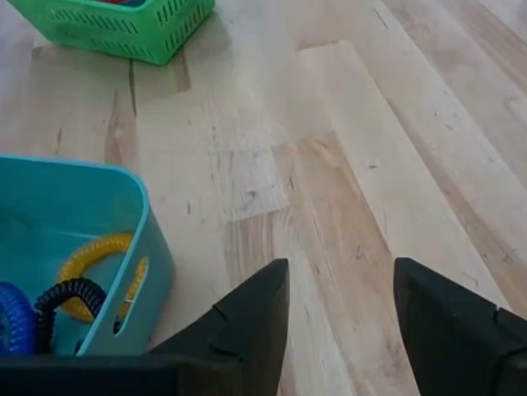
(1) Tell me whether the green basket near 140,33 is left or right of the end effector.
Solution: Left.
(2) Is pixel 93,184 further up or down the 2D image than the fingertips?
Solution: Up.
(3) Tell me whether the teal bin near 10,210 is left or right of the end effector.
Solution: Left.
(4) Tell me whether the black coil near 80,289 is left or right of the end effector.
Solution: Left.
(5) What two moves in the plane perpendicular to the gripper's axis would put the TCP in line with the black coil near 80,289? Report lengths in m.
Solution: Left by 0.118 m, down by 0.046 m.
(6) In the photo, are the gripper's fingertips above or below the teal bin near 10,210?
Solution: Below.
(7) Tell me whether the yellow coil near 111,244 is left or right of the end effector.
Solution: Left.
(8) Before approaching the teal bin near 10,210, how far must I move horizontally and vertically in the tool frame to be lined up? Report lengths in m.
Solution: Left by 0.181 m, down by 0.024 m.
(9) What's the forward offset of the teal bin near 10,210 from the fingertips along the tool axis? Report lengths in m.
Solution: Roughly 0.112 m.
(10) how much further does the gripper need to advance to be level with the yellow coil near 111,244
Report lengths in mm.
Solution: Roughly 99 mm.
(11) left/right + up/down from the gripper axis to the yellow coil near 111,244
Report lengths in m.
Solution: Left by 0.119 m, down by 0.039 m.
